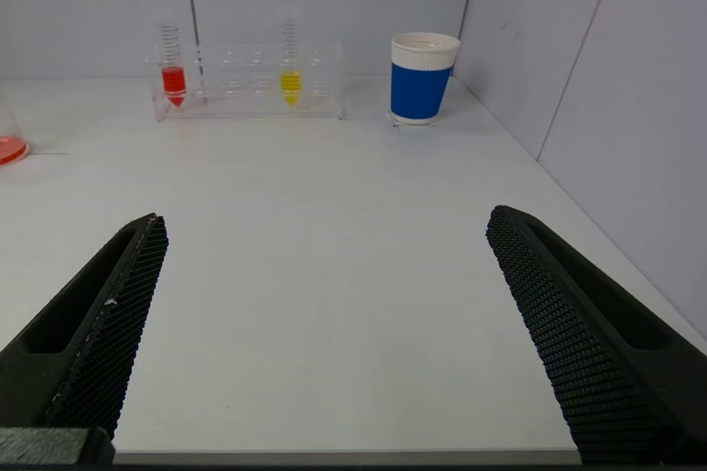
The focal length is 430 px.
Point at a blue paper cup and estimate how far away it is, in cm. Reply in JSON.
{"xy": [420, 77], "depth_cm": 47.3}
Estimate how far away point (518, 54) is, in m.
0.477
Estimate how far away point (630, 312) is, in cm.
8.3
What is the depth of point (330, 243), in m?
0.339
